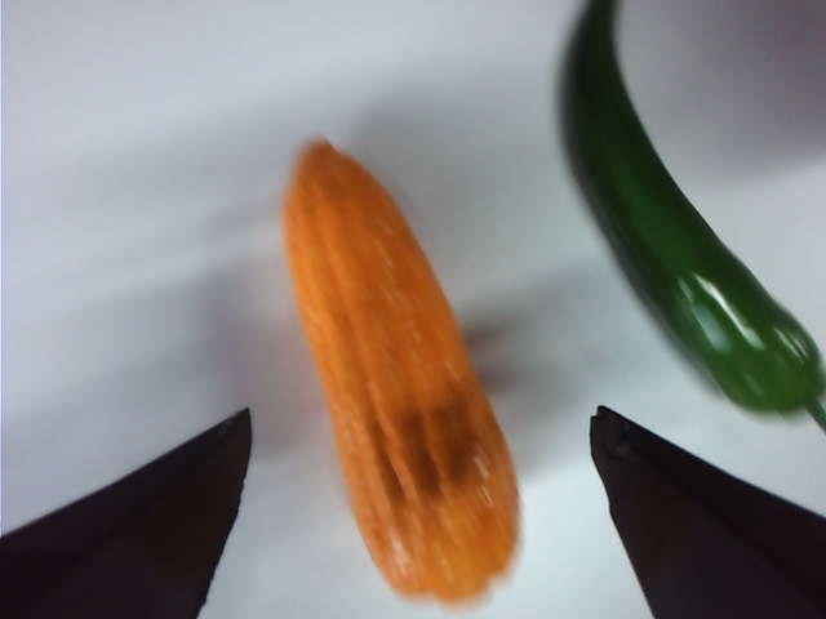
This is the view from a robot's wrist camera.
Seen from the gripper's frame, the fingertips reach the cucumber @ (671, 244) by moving eight centimetres right, three centimetres up and six centimetres forward.
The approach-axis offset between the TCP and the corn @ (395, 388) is two centimetres.
